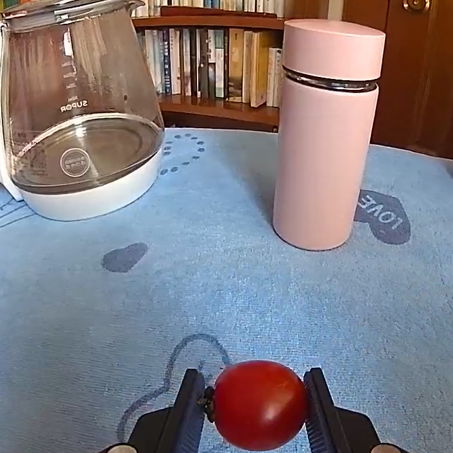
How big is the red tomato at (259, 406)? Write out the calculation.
True size ≈ 3.0 cm
Edge pixels: (223, 370), (292, 439)
Apparent size = √((292 - 223)² + (439 - 370)²) = 98 px
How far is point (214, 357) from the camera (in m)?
0.222
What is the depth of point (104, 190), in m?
0.302
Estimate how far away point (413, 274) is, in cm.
28.1
